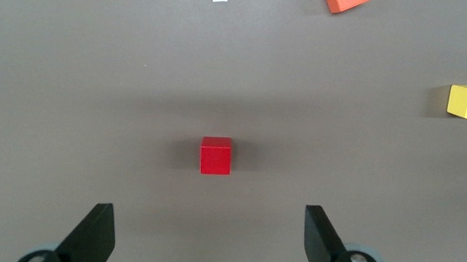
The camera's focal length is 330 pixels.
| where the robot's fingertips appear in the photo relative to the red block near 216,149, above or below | Below. |
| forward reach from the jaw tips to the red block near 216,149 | 14in. |
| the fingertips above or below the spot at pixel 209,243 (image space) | Above. |
